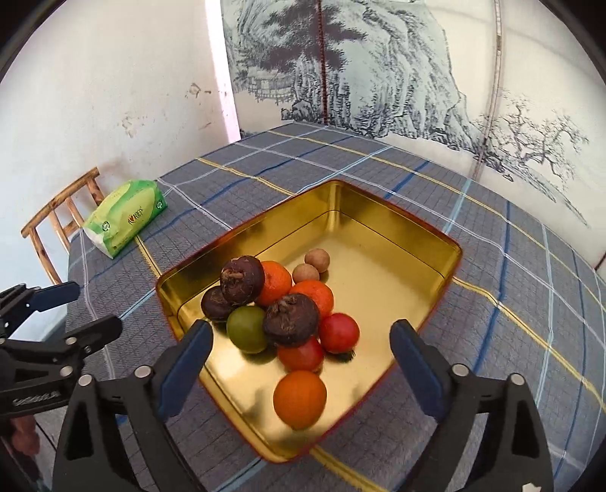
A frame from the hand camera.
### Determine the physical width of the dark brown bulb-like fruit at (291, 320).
About 1.5 in

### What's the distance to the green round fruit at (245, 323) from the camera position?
About 6.5 in

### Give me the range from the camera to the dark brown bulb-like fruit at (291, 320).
About 5.7 in

